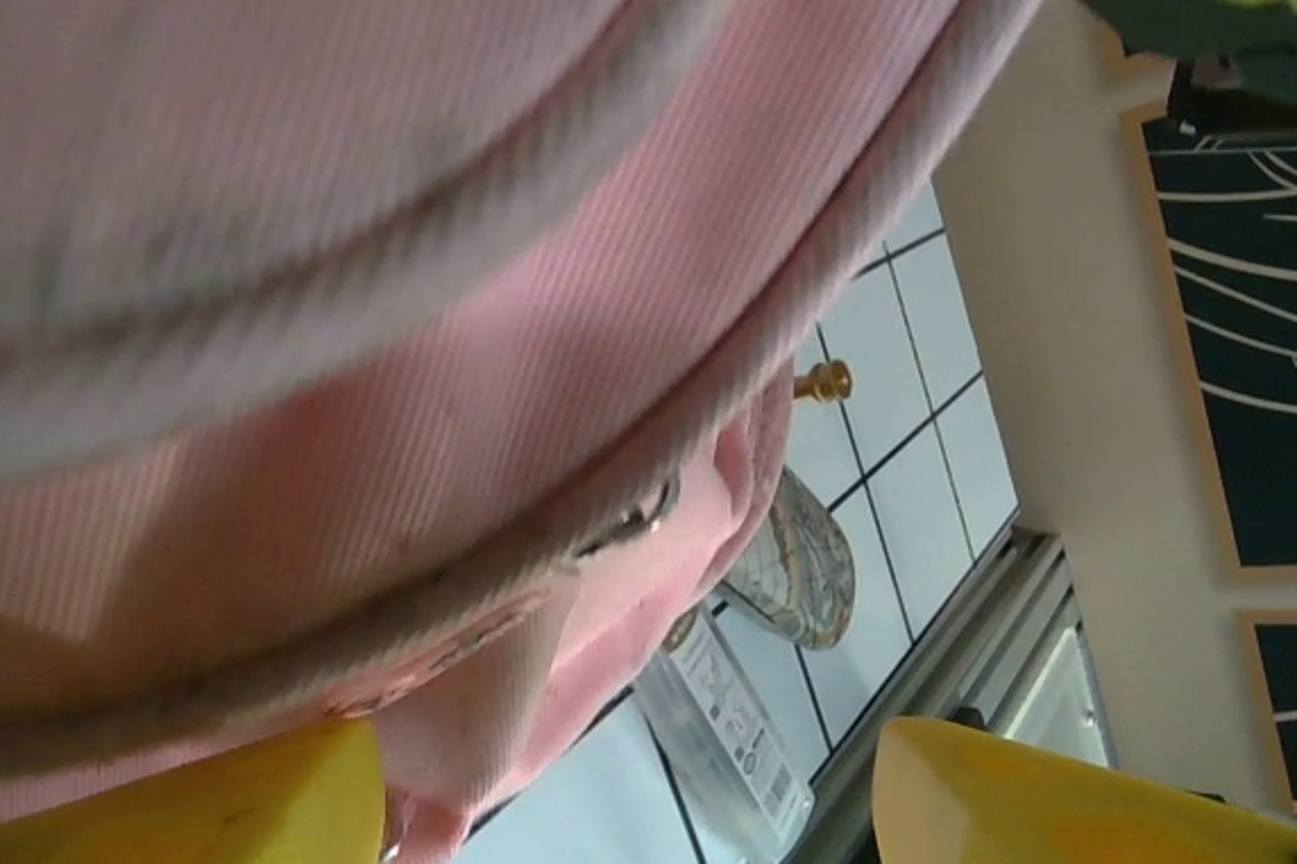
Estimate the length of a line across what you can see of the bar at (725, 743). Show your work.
Physical size ≈ 4.5 cm
Edge pixels: (675, 772), (770, 718)
Apparent size = √((770 − 675)² + (772 − 718)²) = 109 px
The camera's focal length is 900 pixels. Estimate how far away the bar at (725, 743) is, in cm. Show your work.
Distance from the camera = focal length × physical size / apparent size = 900 × 4.5 / 109 = 37.2 cm
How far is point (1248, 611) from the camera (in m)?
0.620
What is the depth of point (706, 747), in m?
0.337
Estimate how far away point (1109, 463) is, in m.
0.640
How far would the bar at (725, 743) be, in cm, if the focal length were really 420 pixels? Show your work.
Distance from the camera = focal length × physical size / apparent size = 420 × 4.5 / 109 = 17.3 cm
